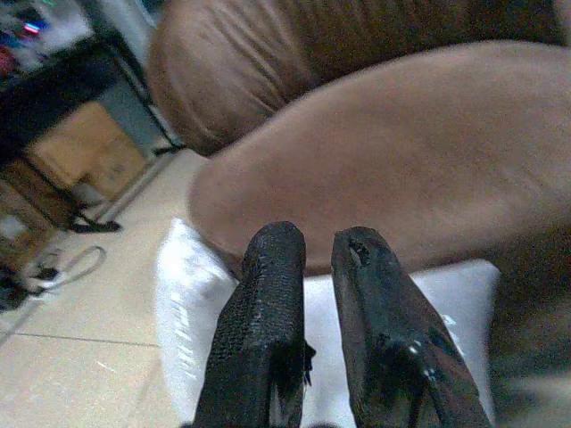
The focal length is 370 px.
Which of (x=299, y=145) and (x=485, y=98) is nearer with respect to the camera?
(x=485, y=98)

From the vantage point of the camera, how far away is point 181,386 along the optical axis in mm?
576

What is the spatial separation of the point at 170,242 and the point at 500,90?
0.549m

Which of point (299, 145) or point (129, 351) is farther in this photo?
point (129, 351)

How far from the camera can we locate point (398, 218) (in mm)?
395

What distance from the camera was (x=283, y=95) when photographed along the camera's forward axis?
807 mm

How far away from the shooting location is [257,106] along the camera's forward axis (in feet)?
2.539

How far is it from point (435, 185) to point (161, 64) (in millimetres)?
562

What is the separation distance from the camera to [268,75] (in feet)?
2.541

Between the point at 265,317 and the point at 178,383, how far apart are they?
600 mm

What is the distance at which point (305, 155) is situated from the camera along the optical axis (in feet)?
1.720

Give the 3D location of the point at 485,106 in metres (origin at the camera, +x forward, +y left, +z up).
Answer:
(0.443, -0.240, 0.132)

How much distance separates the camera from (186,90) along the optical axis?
68.9 cm

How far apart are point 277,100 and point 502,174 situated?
541 millimetres

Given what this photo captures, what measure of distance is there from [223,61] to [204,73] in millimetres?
49

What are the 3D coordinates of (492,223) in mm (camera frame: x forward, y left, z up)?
(360, -201, -9)

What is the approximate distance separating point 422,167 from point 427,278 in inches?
5.23

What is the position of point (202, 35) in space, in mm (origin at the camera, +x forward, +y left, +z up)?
(702, 169, 348)

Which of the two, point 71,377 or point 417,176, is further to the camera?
point 71,377

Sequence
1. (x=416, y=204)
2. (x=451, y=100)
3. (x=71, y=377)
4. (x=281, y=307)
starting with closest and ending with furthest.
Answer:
(x=281, y=307) → (x=416, y=204) → (x=451, y=100) → (x=71, y=377)

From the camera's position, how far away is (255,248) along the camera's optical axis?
0.084 meters

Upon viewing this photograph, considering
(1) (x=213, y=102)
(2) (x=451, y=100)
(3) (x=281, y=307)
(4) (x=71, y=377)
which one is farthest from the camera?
(4) (x=71, y=377)

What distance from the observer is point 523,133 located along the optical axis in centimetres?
39.0
